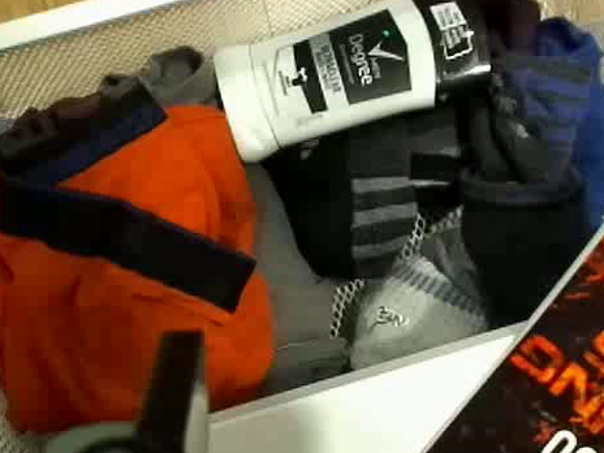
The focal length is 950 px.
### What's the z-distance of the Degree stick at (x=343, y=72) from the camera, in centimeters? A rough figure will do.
52 centimeters

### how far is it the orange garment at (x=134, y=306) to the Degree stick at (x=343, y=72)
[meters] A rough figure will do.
0.17 meters

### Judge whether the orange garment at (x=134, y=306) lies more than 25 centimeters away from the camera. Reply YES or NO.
YES

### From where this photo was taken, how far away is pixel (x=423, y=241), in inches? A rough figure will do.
22 inches

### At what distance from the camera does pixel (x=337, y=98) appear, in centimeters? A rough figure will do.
52 centimeters

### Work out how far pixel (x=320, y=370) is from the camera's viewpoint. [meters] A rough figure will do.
0.56 meters

